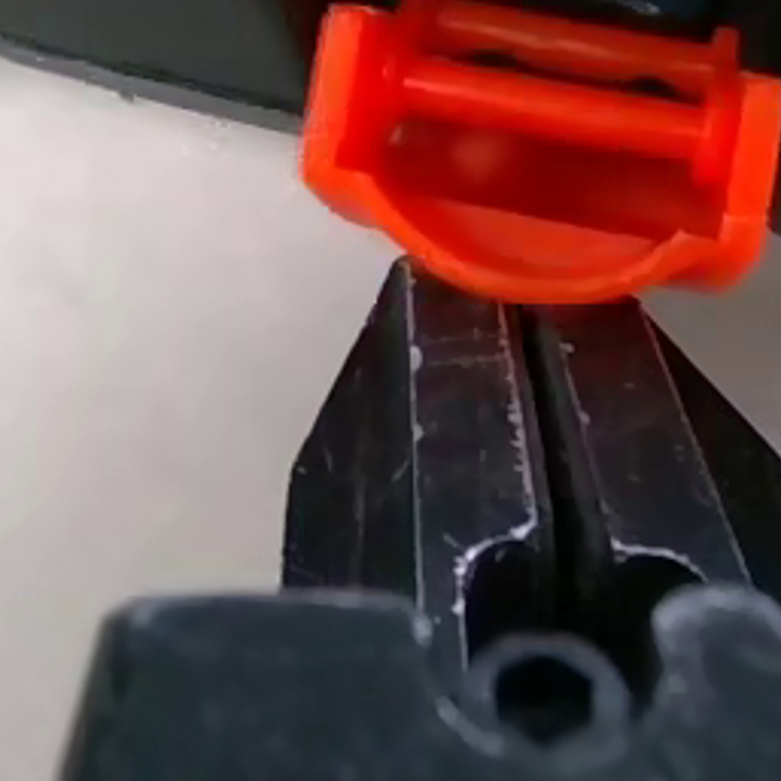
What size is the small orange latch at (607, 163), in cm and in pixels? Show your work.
Actual span ~ 2.7 cm
Edges: (307, 108), (770, 193)
Span in pixels = sqrt((770 - 307)**2 + (193 - 108)**2) = 471 px
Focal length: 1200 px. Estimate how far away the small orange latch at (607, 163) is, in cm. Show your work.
Distance = focal length * actual span / span in pixels = 1200 * 2.7 / 471 = 6.9 cm
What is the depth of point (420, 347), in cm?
7.5
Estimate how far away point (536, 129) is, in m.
0.07
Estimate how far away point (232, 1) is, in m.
0.07
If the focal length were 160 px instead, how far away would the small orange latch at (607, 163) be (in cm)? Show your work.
Distance = focal length * actual span / span in pixels = 160 * 2.7 / 471 = 0.9 cm
